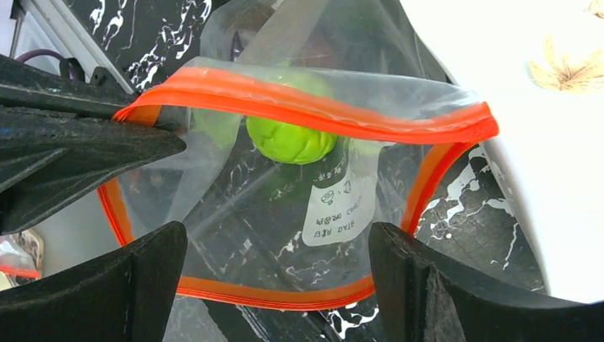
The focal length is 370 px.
Pixel (x=340, y=22) from pixel (x=55, y=56), distance? Report lengths in centimeters. Just the number.
40.9
Compare pixel (x=176, y=265) with pixel (x=35, y=251): which one is closer to the camera?
pixel (x=176, y=265)
What depth does the camera see pixel (x=340, y=22) at? Report lengths in centimeters. Just the number.
29.4
In this picture, how far from the camera is pixel (x=305, y=109)? Report lengths in centimeters. Just the number.
11.0
farther from camera: pixel (x=457, y=162) than pixel (x=111, y=44)?
No.
